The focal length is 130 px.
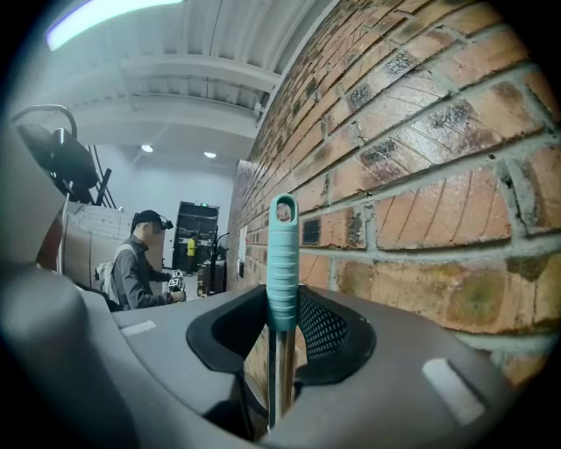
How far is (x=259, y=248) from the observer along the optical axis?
0.482 meters

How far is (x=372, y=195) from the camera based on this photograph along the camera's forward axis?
0.388ft

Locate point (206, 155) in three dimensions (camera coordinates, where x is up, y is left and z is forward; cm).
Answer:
(337.9, 371.0, 559.5)

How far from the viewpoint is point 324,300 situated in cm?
7.8

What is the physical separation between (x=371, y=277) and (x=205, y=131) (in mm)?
1514

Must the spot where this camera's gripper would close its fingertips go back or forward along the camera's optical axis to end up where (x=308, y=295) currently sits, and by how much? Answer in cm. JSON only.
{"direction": "back", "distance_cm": 1.8}

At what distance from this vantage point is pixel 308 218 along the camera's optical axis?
8.65 inches

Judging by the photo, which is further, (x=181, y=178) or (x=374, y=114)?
(x=181, y=178)

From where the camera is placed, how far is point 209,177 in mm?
5857

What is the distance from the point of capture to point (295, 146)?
0.295 metres

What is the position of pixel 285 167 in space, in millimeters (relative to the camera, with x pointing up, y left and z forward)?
(151, -11, 340)

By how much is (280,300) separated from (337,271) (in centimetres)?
8.9

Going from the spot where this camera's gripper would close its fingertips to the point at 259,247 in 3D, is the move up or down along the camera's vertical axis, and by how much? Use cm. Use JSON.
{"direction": "down", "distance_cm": 3.5}

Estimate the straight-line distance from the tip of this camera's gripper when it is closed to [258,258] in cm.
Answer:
38.5

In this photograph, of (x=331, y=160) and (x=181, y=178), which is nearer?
(x=331, y=160)

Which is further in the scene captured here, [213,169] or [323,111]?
[213,169]

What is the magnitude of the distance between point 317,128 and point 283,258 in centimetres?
24.9

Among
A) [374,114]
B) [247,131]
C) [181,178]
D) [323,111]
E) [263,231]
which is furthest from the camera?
[181,178]

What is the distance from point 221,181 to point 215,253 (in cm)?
571.3

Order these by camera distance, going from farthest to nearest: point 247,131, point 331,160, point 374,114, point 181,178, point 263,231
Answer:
point 181,178 > point 247,131 > point 263,231 > point 331,160 > point 374,114

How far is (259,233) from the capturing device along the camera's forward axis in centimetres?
50.6

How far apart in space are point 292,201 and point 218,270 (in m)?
3.071

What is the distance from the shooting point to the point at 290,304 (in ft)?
0.316

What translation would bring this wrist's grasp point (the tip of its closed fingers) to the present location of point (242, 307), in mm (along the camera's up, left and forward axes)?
(0, 18, -33)

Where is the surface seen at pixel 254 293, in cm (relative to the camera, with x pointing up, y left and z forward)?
(-5.2, 2.0, 9.2)

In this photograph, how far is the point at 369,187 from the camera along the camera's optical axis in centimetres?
12.2
